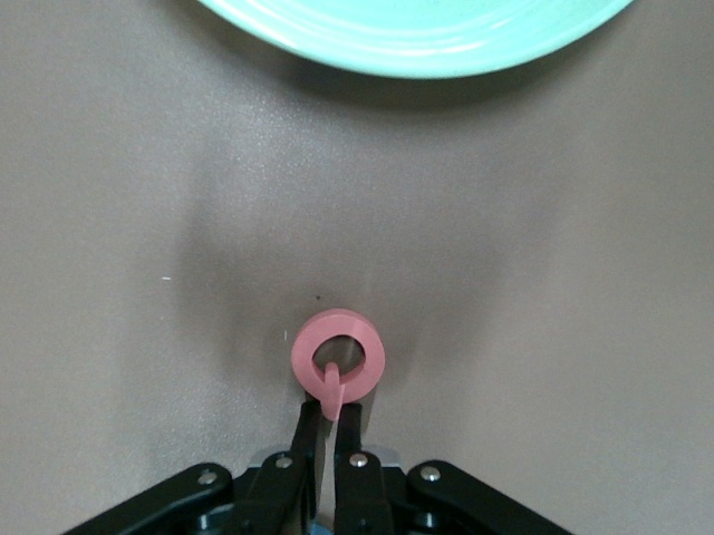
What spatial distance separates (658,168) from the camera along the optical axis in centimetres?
16.0

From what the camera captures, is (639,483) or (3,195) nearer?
(3,195)

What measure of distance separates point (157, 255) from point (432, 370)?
10.6 cm

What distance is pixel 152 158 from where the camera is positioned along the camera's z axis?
0.14 metres

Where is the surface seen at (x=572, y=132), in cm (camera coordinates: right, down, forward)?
(7.7, -4.9, 15.4)

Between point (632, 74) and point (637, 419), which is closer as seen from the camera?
point (632, 74)

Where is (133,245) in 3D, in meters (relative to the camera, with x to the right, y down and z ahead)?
(-0.076, -0.008, 0.144)

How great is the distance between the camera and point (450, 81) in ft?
0.48

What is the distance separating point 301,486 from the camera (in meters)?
0.11

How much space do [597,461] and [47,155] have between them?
233mm

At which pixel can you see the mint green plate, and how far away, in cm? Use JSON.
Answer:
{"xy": [412, 32], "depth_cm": 13.5}

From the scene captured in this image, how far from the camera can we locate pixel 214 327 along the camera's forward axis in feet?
0.50

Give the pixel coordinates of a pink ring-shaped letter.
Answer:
(339, 354)

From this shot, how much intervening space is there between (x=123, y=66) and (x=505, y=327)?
15.9cm

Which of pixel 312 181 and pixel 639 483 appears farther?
pixel 639 483

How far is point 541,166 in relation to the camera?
155 mm

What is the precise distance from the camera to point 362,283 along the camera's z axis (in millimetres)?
154

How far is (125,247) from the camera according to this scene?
144mm

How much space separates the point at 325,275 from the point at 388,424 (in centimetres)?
6.2
